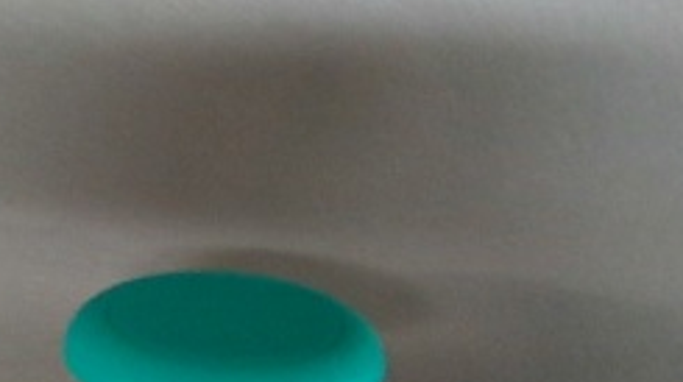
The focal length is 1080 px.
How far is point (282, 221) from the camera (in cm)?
17.6
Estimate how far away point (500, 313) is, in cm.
17.7
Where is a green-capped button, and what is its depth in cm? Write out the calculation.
Position in the image: (221, 363)
Edge pixels: (68, 365), (383, 365)
Size in the image = 383 - 68 = 315 px
Actual size ≈ 3.9 cm
Depth = focal length · actual size / size in the image = 1080 · 3.9 / 315 = 13.4 cm
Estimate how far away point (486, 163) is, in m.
0.172
